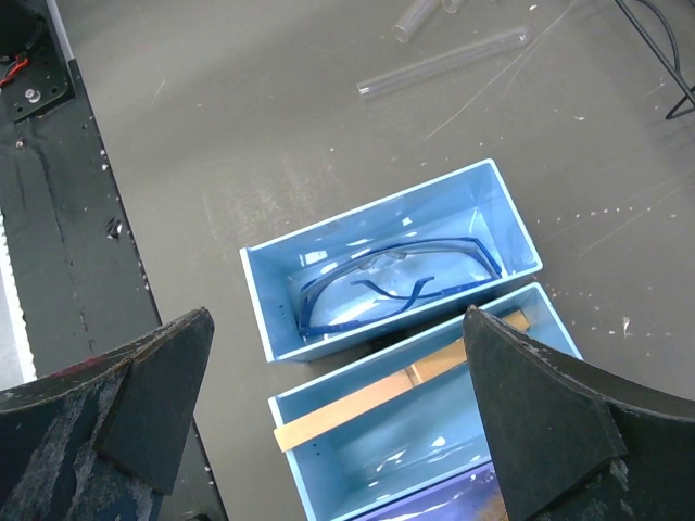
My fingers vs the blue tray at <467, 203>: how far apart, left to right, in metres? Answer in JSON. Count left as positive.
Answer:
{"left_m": -0.091}
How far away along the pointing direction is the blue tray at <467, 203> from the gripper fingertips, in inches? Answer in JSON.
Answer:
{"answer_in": 5.9}
